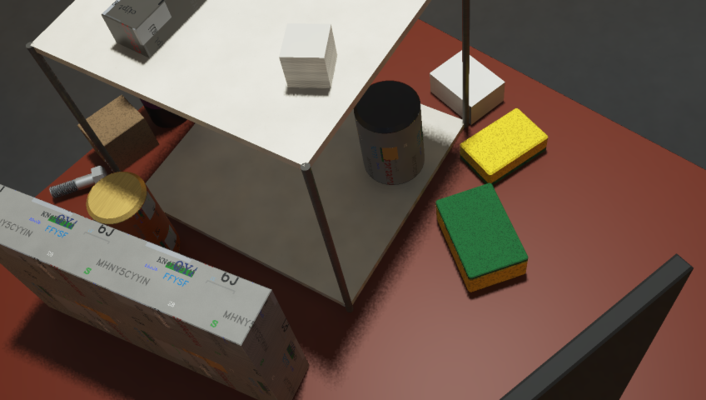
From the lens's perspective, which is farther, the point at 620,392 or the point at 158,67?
the point at 158,67

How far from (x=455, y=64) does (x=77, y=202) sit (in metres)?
0.510

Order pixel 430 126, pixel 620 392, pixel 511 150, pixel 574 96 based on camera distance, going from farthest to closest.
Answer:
pixel 574 96, pixel 430 126, pixel 511 150, pixel 620 392

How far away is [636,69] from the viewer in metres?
1.938

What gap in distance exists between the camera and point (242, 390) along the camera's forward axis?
0.779 metres

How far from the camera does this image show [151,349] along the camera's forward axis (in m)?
0.813

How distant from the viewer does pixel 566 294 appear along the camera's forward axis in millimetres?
805

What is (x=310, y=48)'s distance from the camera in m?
0.610

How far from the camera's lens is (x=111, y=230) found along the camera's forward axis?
694 mm

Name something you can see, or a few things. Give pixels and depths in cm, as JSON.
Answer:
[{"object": "block", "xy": [308, 55], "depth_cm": 60.6}]

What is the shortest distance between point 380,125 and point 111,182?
296 millimetres

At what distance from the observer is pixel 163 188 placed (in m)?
0.936

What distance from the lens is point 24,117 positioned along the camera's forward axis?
2.118 m

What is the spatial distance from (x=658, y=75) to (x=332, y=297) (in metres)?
1.421

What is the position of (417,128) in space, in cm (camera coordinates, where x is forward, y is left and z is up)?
(82.9, -7.1, 7.9)

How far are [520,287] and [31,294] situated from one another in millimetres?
568

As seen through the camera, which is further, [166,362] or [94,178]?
[94,178]

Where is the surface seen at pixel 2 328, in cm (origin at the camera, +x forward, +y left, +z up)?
(86.8, 40.6, -14.9)
